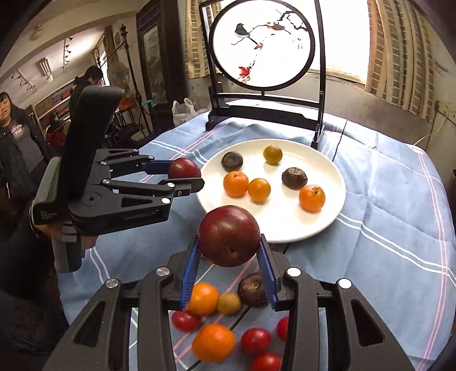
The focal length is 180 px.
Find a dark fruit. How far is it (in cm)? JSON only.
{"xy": [228, 232], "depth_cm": 9.8}
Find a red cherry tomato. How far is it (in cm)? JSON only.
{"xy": [255, 340], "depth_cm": 12.4}
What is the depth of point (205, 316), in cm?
16.7
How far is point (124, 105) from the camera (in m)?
2.16
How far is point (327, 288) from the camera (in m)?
0.07
